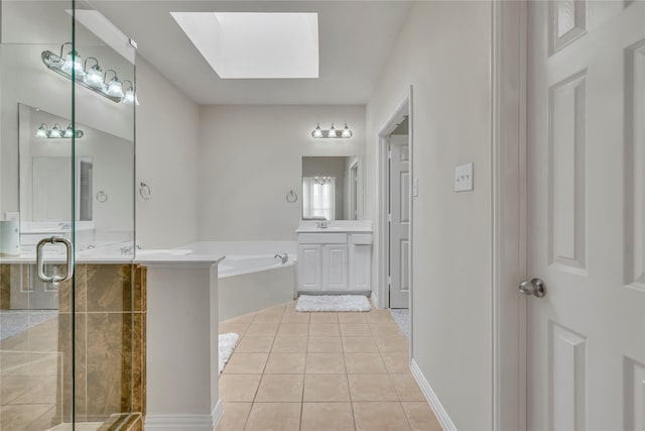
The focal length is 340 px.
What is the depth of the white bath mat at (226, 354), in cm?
274.1
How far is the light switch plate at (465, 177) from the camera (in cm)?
152.1
